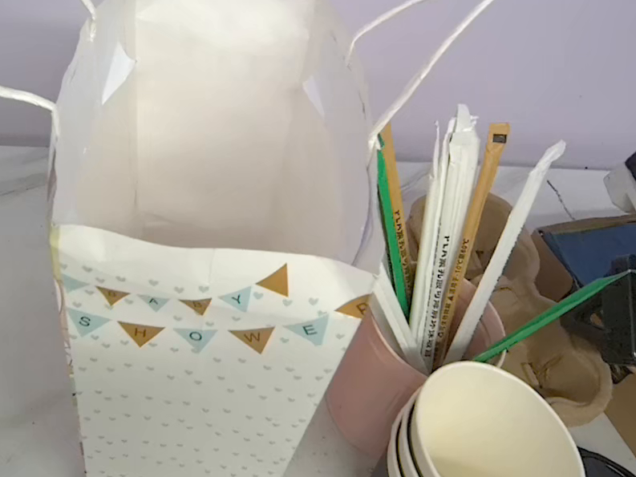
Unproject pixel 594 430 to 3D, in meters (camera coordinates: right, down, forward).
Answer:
(0.227, 0.152, 0.517)

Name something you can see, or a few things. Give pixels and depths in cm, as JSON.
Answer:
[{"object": "white paper gift bag", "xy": [193, 396], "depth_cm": 23.9}]

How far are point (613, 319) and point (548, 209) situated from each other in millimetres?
331

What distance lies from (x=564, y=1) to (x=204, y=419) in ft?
1.88

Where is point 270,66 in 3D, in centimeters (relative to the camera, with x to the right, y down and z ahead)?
(-3.4, -10.6, 35.2)

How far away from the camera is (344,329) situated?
0.670 feet

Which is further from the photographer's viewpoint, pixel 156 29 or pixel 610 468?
pixel 610 468

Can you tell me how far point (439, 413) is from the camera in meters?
0.35

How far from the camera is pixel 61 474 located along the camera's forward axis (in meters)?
0.36

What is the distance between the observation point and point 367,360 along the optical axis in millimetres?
388

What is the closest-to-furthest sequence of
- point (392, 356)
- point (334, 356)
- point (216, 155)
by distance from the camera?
point (334, 356), point (392, 356), point (216, 155)

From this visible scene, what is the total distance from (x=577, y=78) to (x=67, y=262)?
0.68 meters

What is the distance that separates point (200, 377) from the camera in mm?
228

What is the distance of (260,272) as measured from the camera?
18.3 cm

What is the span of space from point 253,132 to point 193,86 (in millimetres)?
55

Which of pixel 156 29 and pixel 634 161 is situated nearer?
pixel 156 29

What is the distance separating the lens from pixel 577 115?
74.6cm

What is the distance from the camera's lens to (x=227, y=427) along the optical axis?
0.853ft
